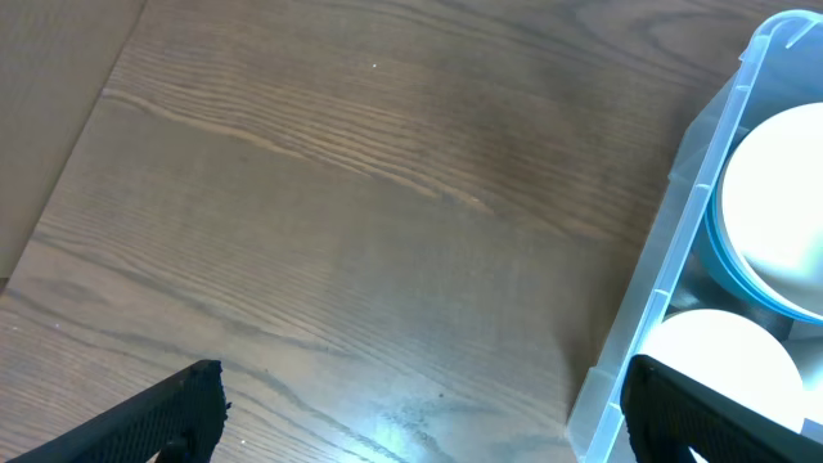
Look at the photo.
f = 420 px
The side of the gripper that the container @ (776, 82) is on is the right.
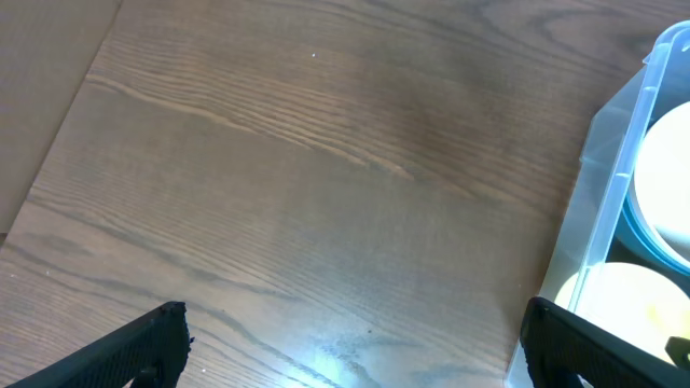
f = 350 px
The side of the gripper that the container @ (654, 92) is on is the right.
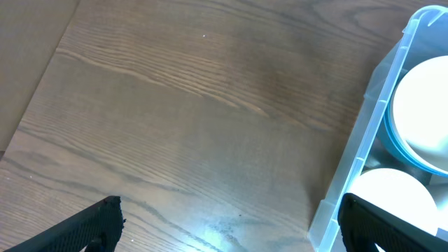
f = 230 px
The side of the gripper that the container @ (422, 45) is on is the right.
